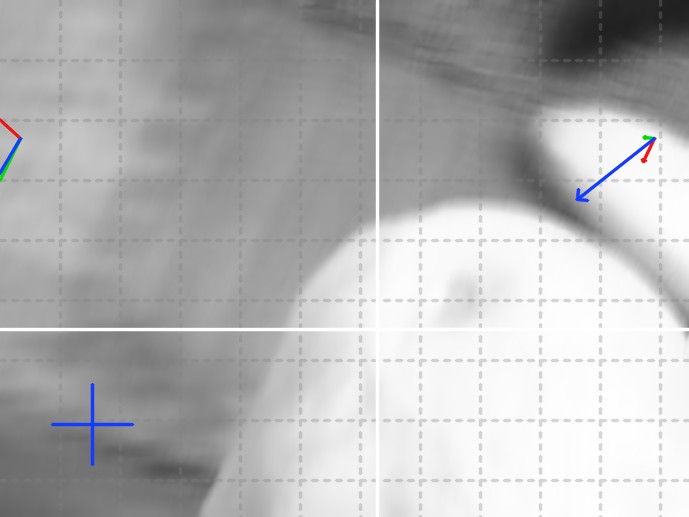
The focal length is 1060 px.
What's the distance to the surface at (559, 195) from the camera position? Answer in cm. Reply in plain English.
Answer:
About 38.8 cm from the camera.
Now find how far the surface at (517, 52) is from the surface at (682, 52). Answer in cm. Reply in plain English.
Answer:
Approximately 6.1 cm.
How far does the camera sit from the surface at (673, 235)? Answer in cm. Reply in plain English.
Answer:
Close to 35.2 cm.
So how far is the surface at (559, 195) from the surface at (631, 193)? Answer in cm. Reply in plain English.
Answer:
approx 3.6 cm
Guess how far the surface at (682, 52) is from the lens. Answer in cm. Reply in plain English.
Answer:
It's 37.1 cm away.
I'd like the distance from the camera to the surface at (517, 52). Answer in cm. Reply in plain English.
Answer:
40.0 cm.
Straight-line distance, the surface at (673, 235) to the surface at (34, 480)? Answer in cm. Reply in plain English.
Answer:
It comes to 24.4 cm.
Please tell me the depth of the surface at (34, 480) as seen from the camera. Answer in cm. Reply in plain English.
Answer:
The depth is 39.2 cm.
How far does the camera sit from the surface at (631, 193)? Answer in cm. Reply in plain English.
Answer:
Somewhere near 35.7 cm.
